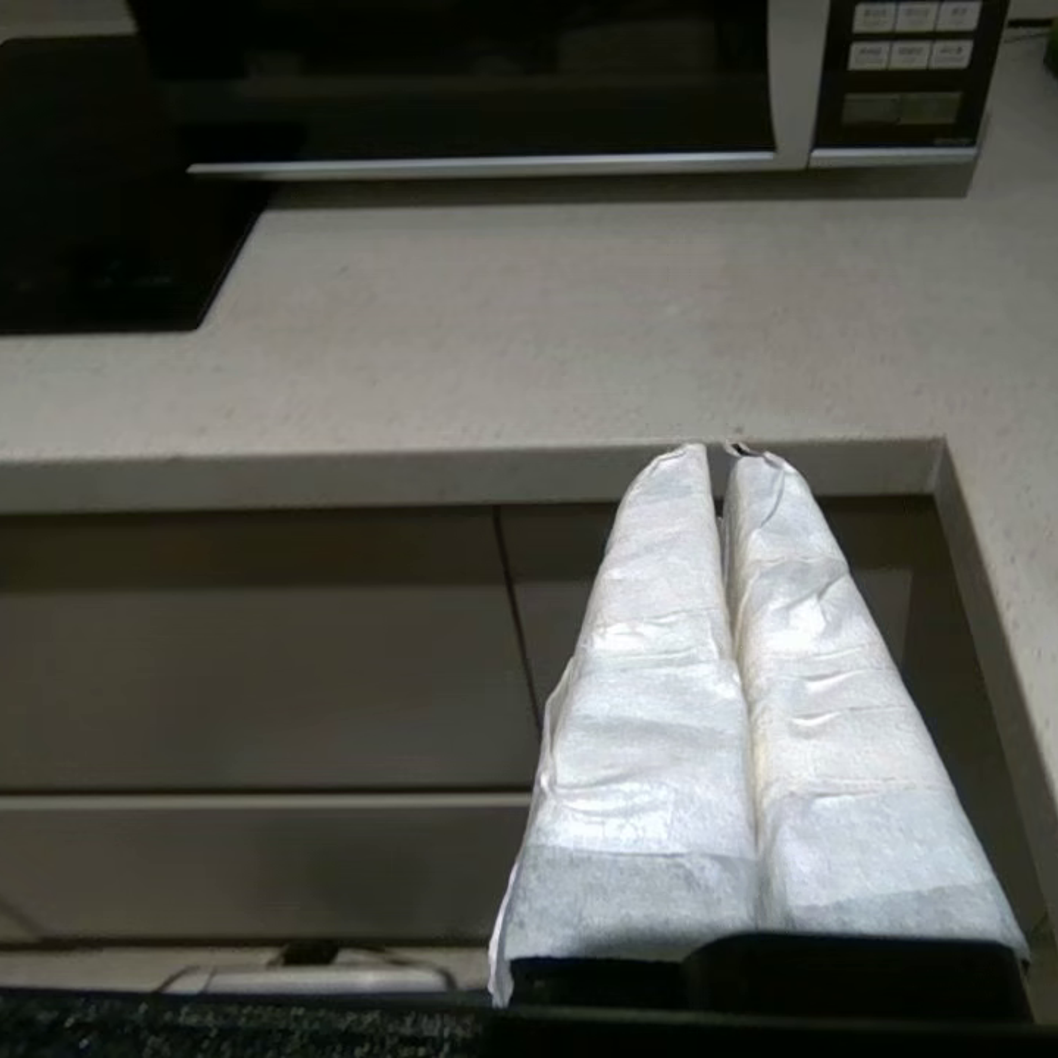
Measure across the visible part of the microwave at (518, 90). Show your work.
True size ~ 47.4 cm
Edge pixels: (159, 90), (986, 90)
Apparent size = 986 - 159 = 827 px
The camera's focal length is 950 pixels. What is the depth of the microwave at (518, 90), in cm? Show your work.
Depth = focal length * true size / apparent size = 950 * 47.4 / 827 = 54.4 cm
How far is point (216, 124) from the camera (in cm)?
56.4
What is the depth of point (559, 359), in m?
0.50
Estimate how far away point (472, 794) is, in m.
0.76
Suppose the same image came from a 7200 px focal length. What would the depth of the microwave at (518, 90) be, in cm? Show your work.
Depth = focal length * true size / apparent size = 7200 * 47.4 / 827 = 412.7 cm
